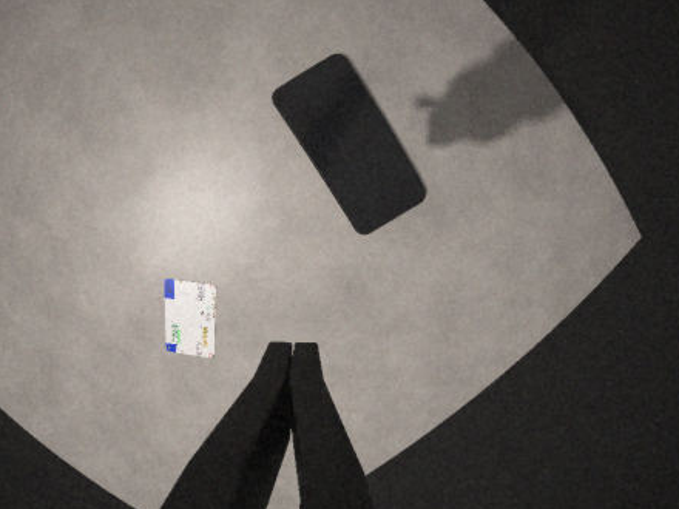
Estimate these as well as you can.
### Which is closest to the camera between the phone located at x=349, y=144 and the surface at x=645, y=230? Answer in a sentence.
Checking the phone located at x=349, y=144 against the surface at x=645, y=230, the one with less depth is the phone located at x=349, y=144.

### Tell me which of the surface at x=658, y=400 and the card located at x=190, y=318 sits nearer to the lens. Answer in a sentence.
Of the two, the surface at x=658, y=400 and the card located at x=190, y=318, the one nearest the camera is the card located at x=190, y=318.

### If I'm looking through this camera, how far away is the surface at x=264, y=296? Round it. Answer in a sentence.
The estimated depth of the surface at x=264, y=296 from the camera is 39 centimetres.

